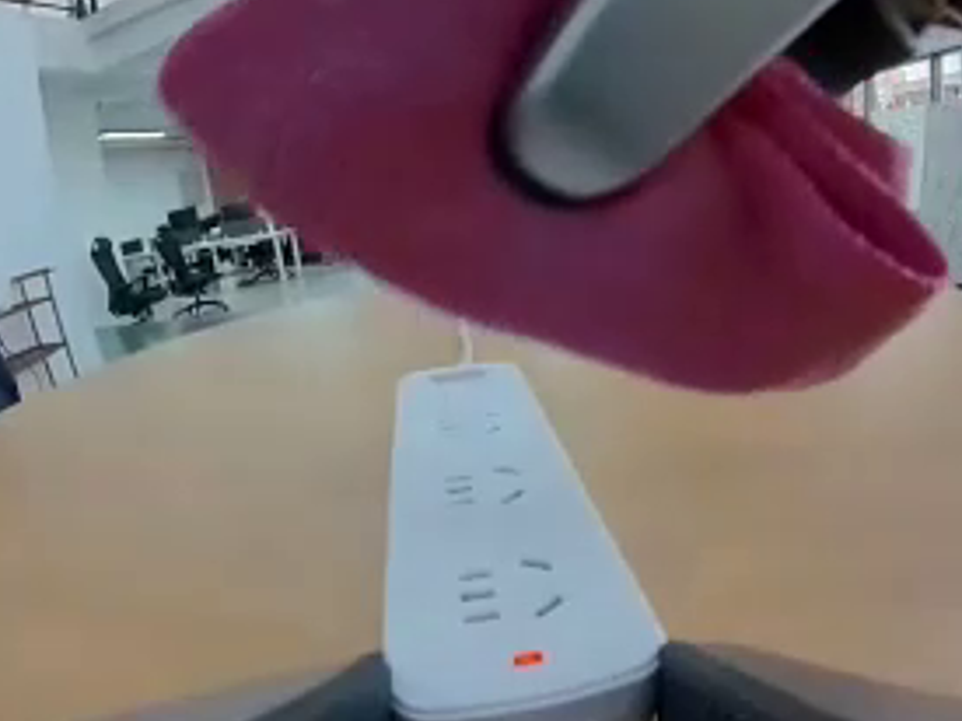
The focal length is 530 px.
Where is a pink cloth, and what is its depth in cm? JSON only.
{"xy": [344, 89], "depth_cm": 9.1}
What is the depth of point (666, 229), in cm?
10.7
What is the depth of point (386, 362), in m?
0.389
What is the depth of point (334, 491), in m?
0.223
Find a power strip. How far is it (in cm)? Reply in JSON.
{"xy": [522, 638], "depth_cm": 8.1}
